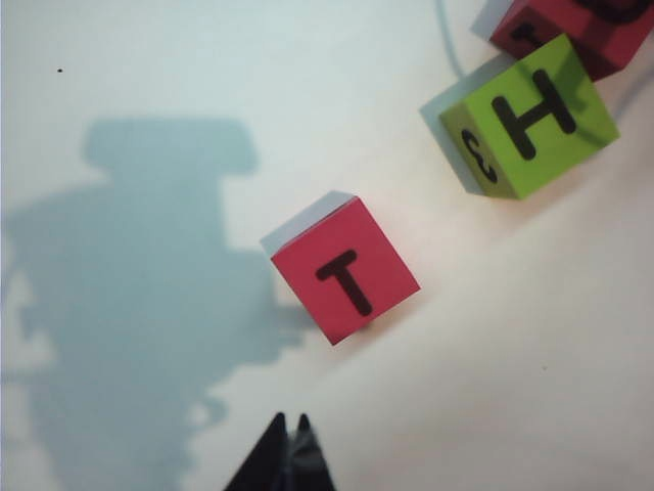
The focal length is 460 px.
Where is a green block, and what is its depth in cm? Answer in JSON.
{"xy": [539, 118], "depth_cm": 20.3}
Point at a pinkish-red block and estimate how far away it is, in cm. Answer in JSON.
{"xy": [341, 266], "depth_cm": 21.2}
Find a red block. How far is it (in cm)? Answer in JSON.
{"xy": [607, 31], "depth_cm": 20.2}
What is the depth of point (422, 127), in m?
0.252
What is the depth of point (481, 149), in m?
0.216
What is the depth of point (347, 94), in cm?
25.0
